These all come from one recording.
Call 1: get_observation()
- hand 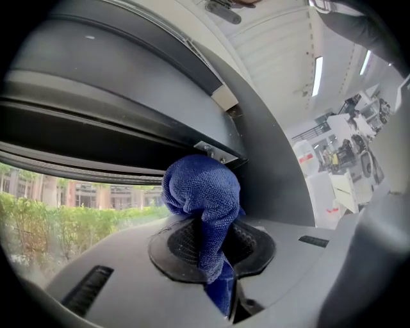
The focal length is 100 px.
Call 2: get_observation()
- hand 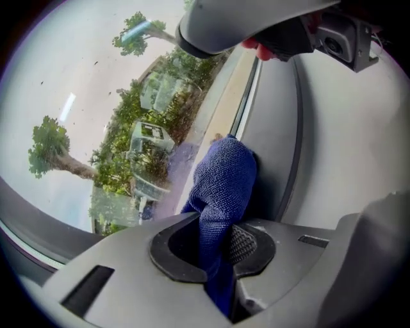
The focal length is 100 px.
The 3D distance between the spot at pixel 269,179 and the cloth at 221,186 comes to 4.5 cm.
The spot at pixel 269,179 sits 7.9 cm from the camera.
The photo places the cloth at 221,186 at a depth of 7.5 cm.
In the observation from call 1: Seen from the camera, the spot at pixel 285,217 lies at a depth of 7.3 cm.
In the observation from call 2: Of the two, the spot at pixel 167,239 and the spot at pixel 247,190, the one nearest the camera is the spot at pixel 167,239.
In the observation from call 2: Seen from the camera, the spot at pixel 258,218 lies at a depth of 7.8 cm.
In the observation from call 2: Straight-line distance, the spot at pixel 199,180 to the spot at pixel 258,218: 6.5 cm.
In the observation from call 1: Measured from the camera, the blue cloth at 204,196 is 7.4 cm away.
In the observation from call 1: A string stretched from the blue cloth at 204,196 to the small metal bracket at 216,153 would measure 4.3 cm.
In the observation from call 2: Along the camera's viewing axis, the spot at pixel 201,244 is 7.8 cm out.
